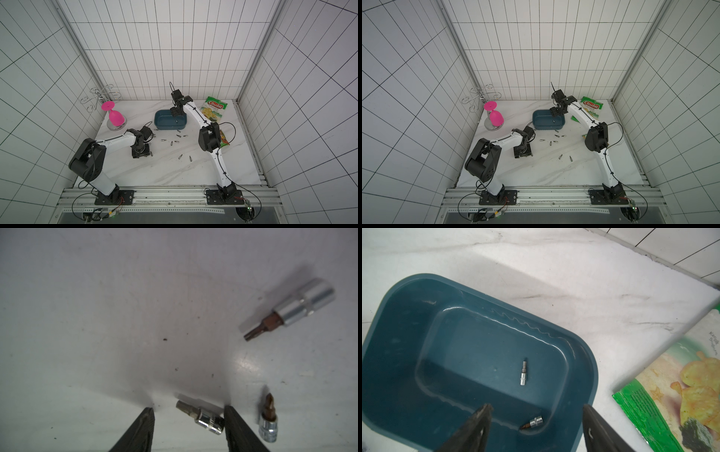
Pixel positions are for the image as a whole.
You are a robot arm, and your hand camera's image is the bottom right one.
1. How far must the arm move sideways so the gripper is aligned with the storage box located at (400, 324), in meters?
0.169 meters left, more or less.
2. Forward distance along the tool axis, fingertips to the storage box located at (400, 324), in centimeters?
8.1 centimeters or so.
